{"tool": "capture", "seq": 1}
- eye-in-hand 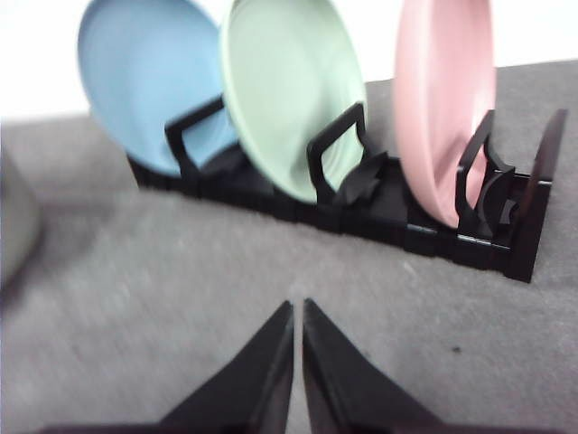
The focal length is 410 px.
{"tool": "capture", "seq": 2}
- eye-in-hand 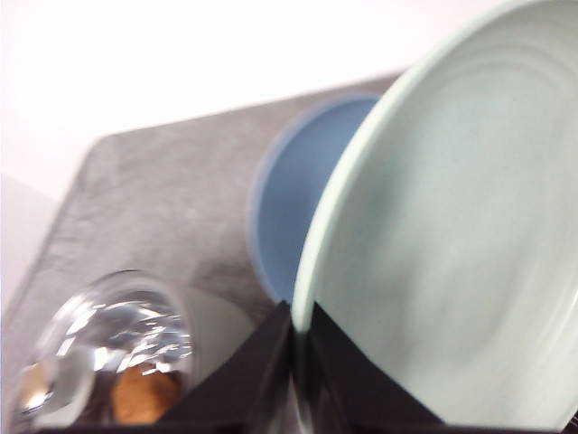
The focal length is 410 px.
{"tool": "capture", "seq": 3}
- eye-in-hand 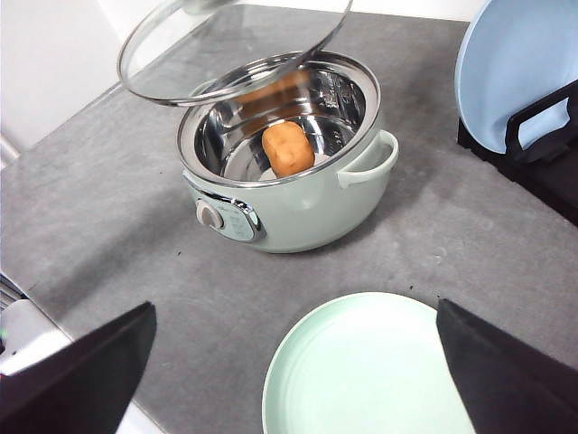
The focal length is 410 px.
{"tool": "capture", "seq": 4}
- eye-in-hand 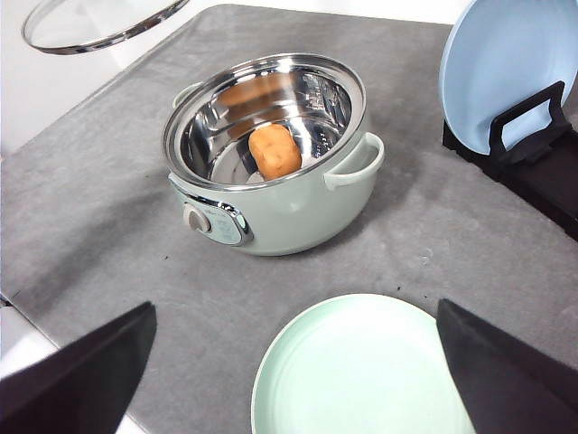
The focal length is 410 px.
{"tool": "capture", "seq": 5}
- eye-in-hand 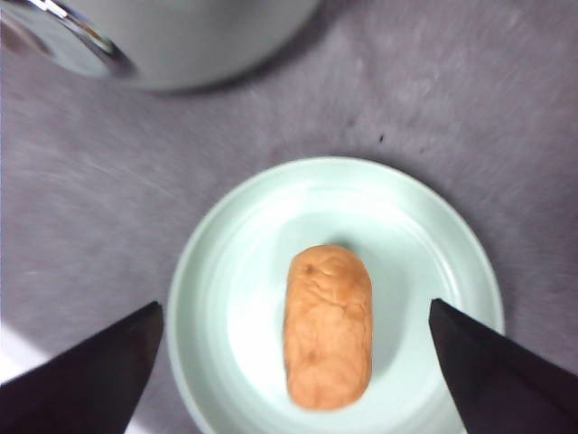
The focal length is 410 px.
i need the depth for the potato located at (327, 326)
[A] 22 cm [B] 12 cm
[A]
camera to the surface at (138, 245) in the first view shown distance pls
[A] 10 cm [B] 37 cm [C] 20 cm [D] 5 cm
[B]
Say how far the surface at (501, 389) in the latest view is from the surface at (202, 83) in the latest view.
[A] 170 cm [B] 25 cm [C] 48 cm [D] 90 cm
[B]
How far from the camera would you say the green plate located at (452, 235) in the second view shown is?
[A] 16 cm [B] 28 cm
[A]
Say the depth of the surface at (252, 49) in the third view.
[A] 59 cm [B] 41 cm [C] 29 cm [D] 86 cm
[D]
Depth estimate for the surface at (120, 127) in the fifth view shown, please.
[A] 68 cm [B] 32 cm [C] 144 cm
[B]
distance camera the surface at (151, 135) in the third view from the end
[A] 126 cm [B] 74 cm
[B]
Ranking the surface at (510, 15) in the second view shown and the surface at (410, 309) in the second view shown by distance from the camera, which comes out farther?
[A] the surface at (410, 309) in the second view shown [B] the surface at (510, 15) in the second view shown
[A]
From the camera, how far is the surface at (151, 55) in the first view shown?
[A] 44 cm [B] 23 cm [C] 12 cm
[A]
